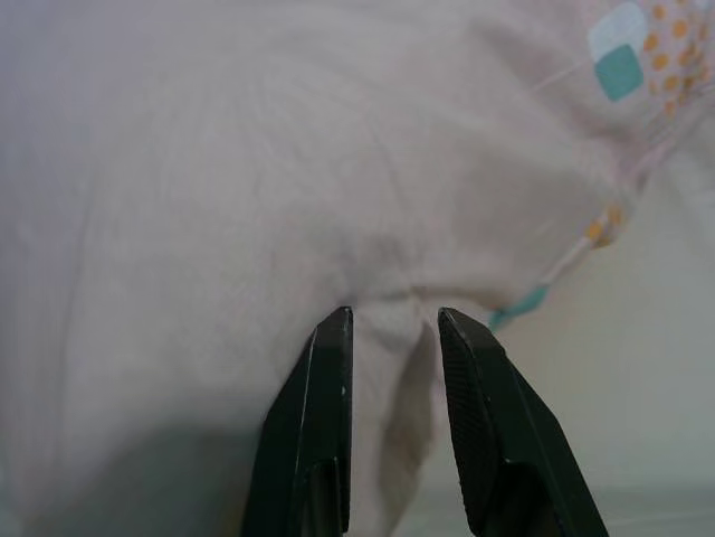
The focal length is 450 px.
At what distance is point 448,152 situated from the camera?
123 mm

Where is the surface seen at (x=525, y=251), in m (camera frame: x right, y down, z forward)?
(0.053, -0.003, 0.143)

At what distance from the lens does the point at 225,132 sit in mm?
99

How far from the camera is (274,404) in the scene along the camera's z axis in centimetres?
7.7

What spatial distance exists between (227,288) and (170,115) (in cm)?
3.9

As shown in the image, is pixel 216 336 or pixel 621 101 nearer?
pixel 216 336

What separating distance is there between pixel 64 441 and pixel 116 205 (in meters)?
0.04

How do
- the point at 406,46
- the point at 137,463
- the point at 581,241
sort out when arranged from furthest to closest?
the point at 581,241, the point at 406,46, the point at 137,463

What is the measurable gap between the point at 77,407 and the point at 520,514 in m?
0.08

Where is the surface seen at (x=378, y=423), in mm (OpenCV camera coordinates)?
(5, 40, 111)

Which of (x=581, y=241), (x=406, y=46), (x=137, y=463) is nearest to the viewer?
(x=137, y=463)

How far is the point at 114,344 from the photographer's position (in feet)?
0.27

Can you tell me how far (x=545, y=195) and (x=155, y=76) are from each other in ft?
0.38

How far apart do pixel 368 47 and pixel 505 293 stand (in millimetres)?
82

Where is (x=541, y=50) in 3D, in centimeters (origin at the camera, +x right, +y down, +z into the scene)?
(5.8, -6.6, 14.2)

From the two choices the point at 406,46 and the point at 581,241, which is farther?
the point at 581,241

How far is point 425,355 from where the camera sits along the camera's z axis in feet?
0.39

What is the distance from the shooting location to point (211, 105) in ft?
0.33

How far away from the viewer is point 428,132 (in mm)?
120

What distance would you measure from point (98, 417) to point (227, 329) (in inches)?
1.03

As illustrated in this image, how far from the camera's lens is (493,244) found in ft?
0.44

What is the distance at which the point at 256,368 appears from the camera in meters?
0.09

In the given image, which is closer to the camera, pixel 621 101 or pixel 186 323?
pixel 186 323
